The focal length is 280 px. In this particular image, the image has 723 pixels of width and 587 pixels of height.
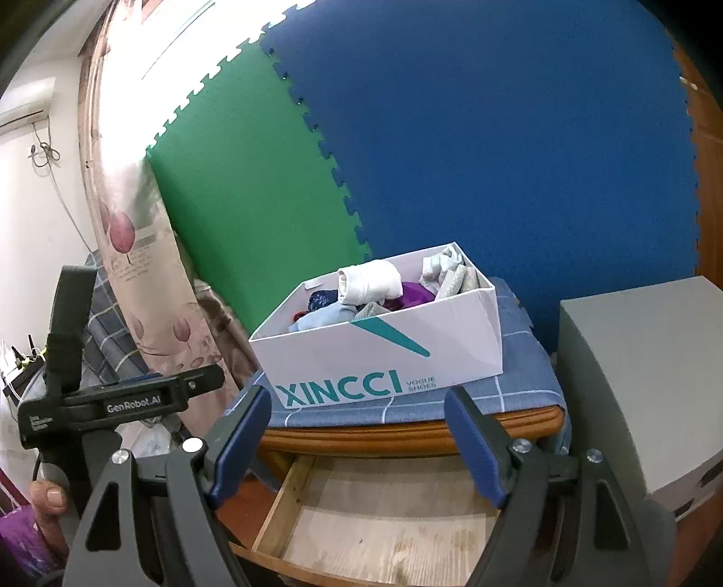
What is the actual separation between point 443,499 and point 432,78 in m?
0.78

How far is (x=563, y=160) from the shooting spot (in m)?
0.40

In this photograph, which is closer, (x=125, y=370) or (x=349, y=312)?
(x=349, y=312)

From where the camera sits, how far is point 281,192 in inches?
25.67

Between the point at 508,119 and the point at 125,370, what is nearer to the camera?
the point at 508,119

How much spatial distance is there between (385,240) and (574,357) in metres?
0.48

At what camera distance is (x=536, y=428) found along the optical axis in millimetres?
222

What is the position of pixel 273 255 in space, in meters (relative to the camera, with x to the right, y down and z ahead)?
(-0.241, -0.159, 0.766)

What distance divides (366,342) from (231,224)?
0.67 metres

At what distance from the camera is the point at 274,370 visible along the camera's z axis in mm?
340

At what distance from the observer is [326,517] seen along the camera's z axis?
0.40m

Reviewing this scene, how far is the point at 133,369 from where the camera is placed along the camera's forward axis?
2.539 feet

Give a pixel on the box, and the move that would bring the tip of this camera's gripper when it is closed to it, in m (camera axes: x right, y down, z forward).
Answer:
(384, 357), offset (0.030, 0.015, 0.173)

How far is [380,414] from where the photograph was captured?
11.43 inches

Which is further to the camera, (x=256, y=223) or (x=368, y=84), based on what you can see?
(x=256, y=223)

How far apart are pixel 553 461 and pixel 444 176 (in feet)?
1.87

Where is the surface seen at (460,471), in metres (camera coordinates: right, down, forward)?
(0.184, 0.285, 0.407)

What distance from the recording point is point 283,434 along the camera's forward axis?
32.8 cm

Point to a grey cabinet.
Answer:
(632, 383)
